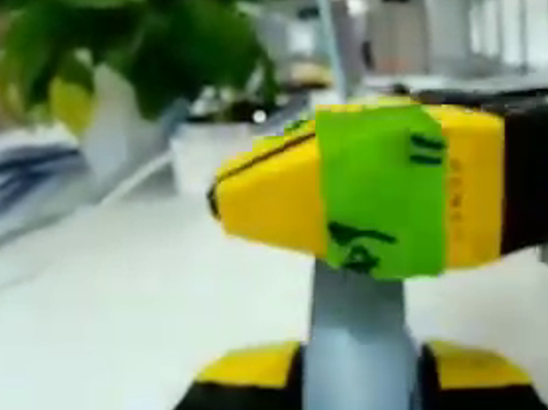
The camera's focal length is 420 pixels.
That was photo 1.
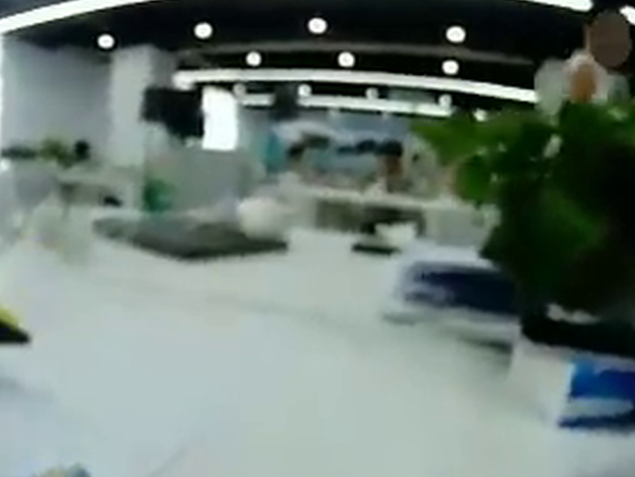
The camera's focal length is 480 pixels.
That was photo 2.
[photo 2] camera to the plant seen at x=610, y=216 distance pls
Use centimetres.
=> 34
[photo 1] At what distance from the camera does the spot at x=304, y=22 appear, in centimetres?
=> 544
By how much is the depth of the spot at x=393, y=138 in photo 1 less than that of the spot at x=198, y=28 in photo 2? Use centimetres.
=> 546
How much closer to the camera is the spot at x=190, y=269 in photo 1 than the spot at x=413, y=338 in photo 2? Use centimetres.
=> 26
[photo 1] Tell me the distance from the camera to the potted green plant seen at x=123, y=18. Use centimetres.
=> 28
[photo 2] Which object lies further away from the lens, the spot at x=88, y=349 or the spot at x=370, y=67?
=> spot at x=370, y=67
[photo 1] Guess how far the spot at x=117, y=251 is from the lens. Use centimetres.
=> 25
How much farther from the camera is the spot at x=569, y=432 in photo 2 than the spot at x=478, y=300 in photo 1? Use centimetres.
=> 15
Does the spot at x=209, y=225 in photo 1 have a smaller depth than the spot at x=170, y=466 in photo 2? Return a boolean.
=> false
